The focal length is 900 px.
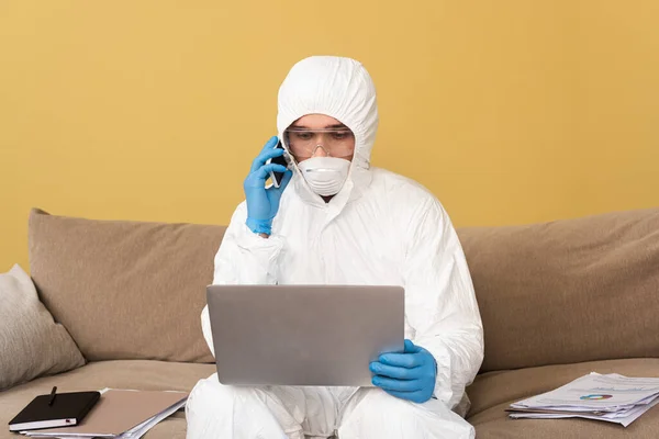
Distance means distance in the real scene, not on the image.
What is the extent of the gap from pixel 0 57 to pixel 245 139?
39.3 inches

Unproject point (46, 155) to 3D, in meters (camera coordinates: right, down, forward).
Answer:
(-1.08, -0.25, 3.44)

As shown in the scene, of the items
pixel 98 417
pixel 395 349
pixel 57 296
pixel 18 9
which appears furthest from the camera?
pixel 18 9

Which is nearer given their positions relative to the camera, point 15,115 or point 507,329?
point 507,329

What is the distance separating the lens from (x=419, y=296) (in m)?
2.17

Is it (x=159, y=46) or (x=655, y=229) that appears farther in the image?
(x=159, y=46)

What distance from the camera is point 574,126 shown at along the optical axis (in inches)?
131

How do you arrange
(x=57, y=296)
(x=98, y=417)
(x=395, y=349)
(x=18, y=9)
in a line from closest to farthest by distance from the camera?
(x=395, y=349) → (x=98, y=417) → (x=57, y=296) → (x=18, y=9)

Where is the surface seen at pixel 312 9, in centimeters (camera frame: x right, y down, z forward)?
(-6, -77, 328)

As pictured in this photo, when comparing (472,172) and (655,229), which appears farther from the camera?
(472,172)

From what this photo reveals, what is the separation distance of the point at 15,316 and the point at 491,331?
1.43 metres

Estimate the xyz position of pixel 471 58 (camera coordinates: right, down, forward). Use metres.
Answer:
(0.52, -0.59, 3.27)

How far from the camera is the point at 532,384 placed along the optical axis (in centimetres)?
245

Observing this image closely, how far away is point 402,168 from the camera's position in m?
3.31

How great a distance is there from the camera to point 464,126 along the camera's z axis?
3289 mm

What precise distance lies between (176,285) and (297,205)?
2.20 feet

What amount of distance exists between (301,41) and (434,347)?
5.29 feet

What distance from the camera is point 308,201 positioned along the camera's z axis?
7.77 feet

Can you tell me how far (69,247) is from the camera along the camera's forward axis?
292cm

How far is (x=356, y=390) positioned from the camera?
6.93ft

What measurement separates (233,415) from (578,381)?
3.06ft

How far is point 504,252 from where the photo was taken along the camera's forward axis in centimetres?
272

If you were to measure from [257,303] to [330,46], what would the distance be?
165cm
